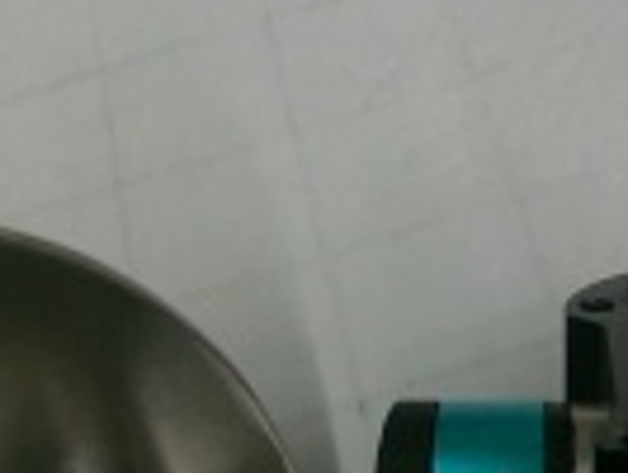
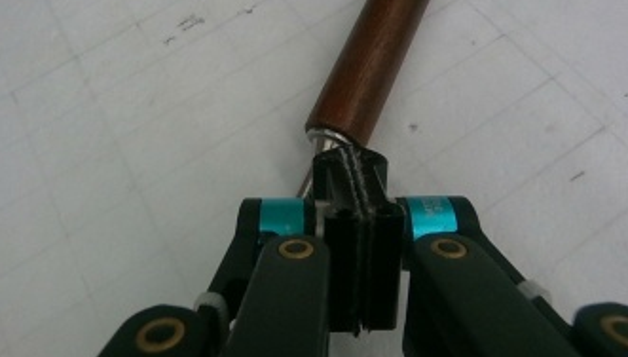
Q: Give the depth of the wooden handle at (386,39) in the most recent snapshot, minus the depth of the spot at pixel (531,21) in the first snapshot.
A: -24 mm
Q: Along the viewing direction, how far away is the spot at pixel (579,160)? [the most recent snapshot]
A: 109 mm
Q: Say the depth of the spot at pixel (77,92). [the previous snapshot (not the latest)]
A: 151 mm
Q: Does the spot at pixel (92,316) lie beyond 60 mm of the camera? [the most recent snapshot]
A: Yep
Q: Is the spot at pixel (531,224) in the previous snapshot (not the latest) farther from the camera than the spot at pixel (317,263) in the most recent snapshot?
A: Yep
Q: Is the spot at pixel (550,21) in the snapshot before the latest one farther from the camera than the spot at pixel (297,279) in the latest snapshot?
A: Yep
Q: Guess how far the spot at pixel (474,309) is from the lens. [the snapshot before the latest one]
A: 118 mm
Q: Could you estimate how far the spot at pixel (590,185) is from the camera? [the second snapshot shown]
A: 107 mm
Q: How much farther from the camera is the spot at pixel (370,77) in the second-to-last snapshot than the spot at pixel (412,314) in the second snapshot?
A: 68 mm
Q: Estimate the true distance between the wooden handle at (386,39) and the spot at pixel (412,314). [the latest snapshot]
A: 73 mm
